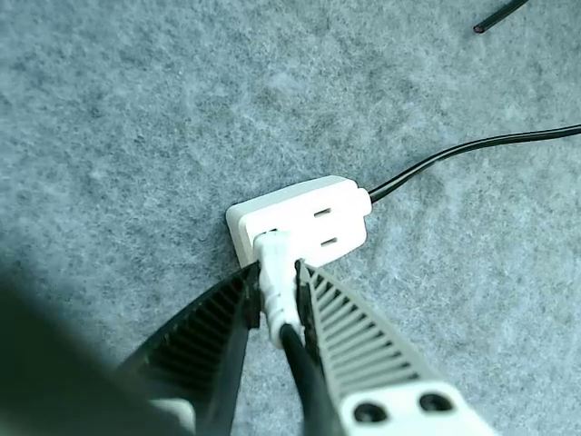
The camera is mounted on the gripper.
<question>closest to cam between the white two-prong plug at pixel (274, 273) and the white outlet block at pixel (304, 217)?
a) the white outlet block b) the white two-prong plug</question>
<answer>b)</answer>
